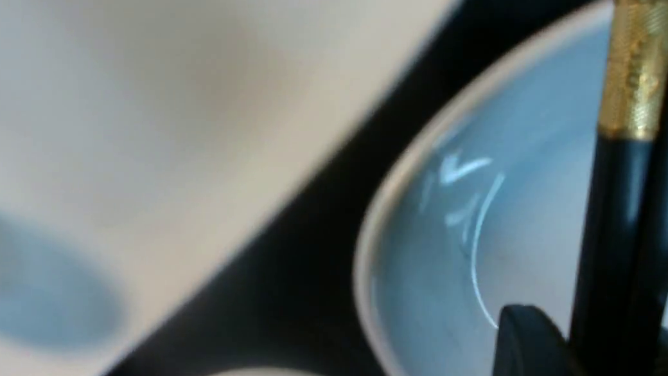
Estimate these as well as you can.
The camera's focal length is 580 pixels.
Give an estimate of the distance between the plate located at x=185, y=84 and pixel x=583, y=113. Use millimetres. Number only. 107
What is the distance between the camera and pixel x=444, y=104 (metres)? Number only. 0.155
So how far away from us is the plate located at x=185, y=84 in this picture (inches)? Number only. 6.0
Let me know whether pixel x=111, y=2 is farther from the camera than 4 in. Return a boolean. True
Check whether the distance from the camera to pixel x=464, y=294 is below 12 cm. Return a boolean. False
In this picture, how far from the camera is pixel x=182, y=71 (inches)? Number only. 5.9
